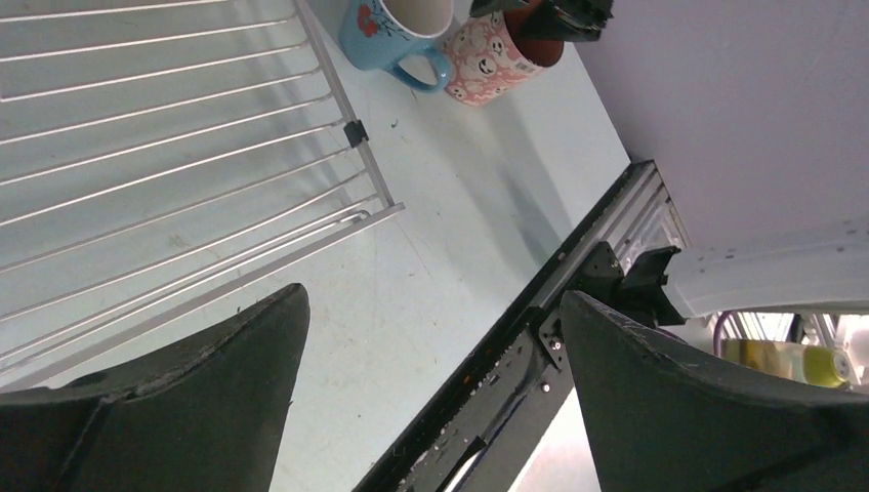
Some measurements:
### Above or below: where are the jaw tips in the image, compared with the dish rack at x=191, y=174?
below

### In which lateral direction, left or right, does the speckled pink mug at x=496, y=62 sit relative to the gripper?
right

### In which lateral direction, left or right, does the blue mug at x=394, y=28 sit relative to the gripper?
left

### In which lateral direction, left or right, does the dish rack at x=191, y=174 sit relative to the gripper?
left

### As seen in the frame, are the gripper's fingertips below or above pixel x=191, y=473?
above

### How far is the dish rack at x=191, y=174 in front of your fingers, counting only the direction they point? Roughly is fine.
19cm

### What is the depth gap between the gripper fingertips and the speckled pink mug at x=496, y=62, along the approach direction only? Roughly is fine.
34cm

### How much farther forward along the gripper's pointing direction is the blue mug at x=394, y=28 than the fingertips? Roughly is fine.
29cm

